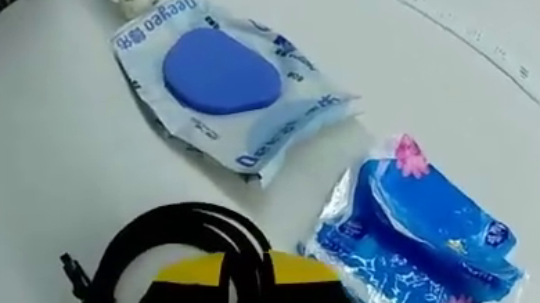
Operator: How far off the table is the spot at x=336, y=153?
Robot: About 0.000m
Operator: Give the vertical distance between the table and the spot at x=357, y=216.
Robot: About 0.017m
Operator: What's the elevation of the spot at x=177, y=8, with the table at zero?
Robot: About 0.020m
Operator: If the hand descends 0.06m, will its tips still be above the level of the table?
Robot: No
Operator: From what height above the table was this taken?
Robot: About 0.166m
